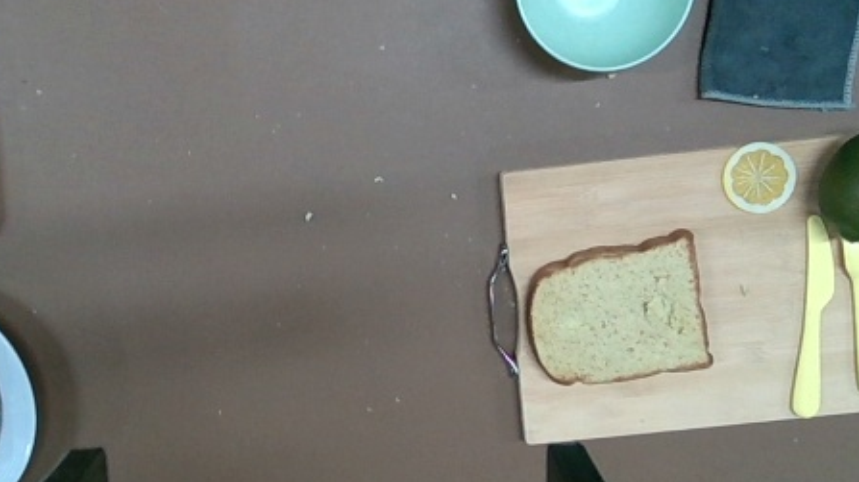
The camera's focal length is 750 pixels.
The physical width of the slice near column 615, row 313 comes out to 14.1 cm.
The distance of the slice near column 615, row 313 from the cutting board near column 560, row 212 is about 9.8 cm.
